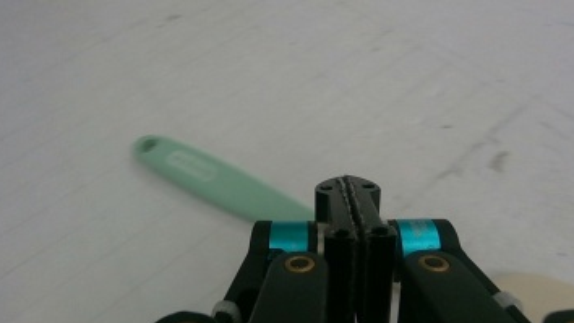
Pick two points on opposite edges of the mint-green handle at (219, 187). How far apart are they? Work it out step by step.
Real span ≈ 1.7 cm
Endpoints: (212, 202), (231, 166)
Span in the image = √((231 − 212)² + (202 − 166)²) = 41 px
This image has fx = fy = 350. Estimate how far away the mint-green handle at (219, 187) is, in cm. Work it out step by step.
Depth = focal length × real span ÷ span in the image = 350 × 1.7 ÷ 41 = 14.5 cm
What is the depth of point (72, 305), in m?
0.119
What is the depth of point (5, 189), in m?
0.149
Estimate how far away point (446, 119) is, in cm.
14.7
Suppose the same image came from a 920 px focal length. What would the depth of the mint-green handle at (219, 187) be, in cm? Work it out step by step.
Depth = focal length × real span ÷ span in the image = 920 × 1.7 ÷ 41 = 38.1 cm
